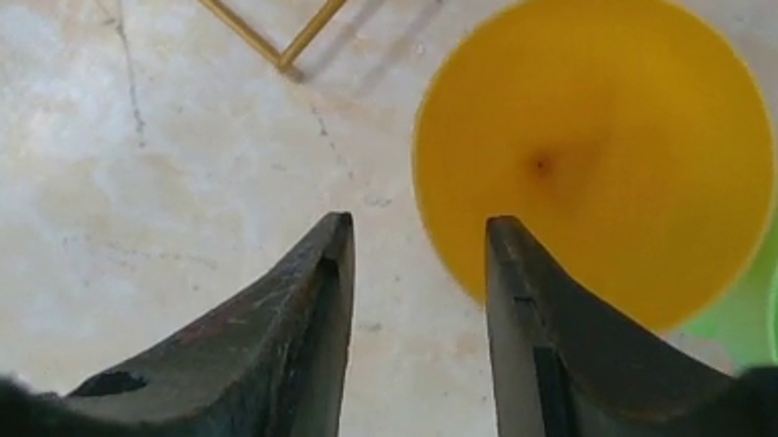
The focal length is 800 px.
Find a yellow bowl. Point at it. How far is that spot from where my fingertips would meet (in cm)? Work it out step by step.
Where the fingertips would meet: at (420, 228), depth ≈ 14.9 cm
Yellow bowl: at (565, 84), depth ≈ 22.6 cm
Forward = object depth − fingertip depth = 22.6 − 14.9 = 7.7 cm
Right of the fingertips ≈ 3.9 cm
Down from the fingertips ≈ -3.0 cm
Total distance = √(forward² + right² + down²) = √(7.7² + 3.9² + (-3.0)²) = 9.1 cm
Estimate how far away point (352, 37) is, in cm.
34.8
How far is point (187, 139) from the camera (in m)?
0.347
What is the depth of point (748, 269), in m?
0.196
